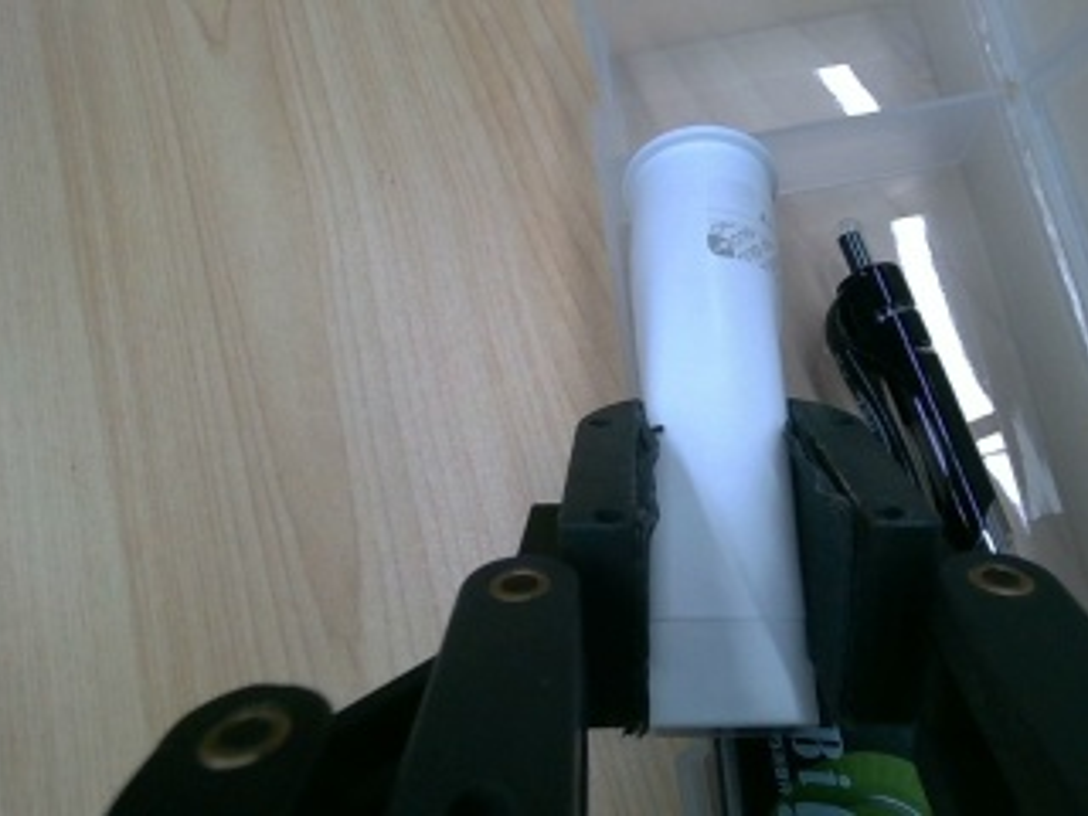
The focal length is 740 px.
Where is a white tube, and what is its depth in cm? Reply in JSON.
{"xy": [729, 681], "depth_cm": 7.4}
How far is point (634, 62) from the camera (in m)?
0.159
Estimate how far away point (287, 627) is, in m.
0.132
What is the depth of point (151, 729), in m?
0.130
